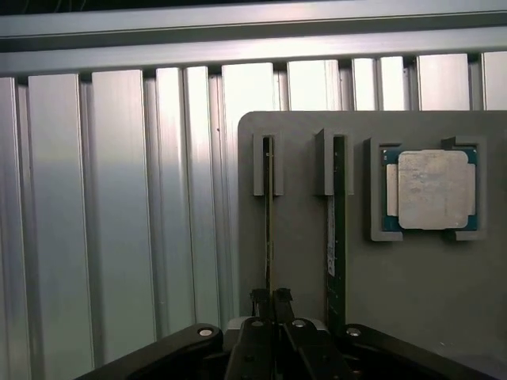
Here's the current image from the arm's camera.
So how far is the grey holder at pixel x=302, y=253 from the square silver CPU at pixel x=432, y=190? 78 mm
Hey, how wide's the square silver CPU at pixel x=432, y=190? 42 mm
